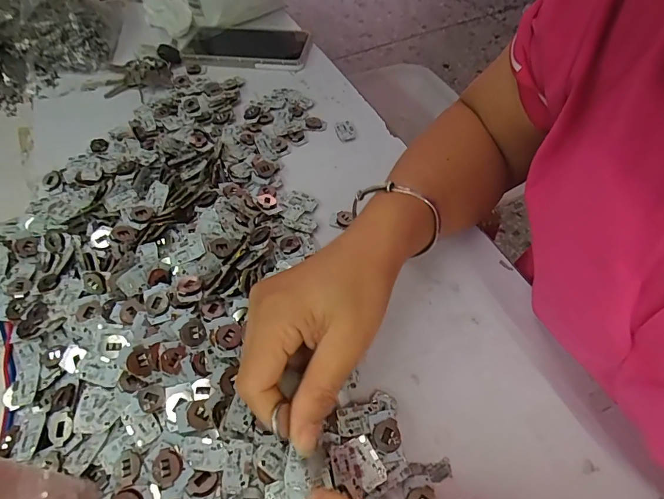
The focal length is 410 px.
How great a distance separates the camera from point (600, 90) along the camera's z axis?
0.784 feet

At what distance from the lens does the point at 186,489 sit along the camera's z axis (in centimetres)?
25.2

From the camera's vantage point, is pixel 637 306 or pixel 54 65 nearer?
pixel 637 306

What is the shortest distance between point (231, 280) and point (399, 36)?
1.89 m

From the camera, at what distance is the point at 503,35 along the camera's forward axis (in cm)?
187.2

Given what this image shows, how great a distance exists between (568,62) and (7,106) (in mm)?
620

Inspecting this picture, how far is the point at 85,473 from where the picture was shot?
0.26m

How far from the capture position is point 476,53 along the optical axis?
1.81 m

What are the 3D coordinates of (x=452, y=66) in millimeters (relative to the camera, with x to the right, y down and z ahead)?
(516, -783, 1776)

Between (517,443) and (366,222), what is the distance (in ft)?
0.58

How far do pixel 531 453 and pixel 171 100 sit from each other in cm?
49.8

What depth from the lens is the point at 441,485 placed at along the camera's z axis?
26.0 centimetres

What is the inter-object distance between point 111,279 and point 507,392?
0.30m

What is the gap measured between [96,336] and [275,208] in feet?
0.57

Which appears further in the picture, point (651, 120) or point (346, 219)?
point (346, 219)

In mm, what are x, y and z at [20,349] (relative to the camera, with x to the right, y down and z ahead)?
(-238, 76, 316)

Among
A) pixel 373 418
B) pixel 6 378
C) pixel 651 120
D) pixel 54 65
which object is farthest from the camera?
pixel 54 65

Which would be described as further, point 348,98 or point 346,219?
point 348,98

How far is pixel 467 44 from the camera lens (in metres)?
1.83

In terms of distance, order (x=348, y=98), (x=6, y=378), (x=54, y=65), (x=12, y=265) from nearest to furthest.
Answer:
(x=6, y=378), (x=12, y=265), (x=348, y=98), (x=54, y=65)

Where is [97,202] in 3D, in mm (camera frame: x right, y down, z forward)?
(-219, -44, 386)

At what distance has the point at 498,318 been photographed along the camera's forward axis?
324 millimetres

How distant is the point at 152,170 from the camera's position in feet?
1.38
